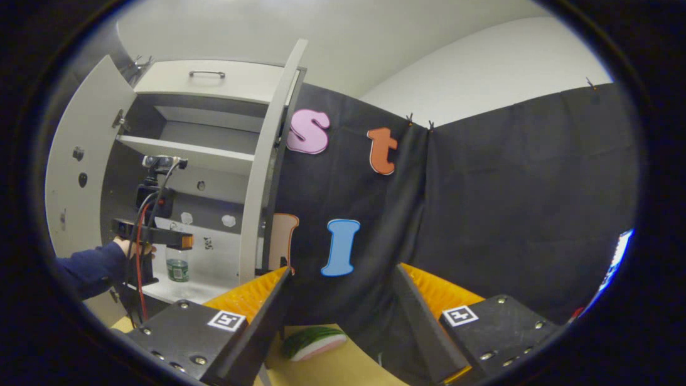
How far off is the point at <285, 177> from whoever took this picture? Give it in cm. 77.5 centimeters.
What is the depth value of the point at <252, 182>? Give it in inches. 7.6 inches.
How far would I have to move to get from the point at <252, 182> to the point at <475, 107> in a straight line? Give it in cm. 118.0 centimeters.
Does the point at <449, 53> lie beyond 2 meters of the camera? No.
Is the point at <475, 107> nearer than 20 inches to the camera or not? No.
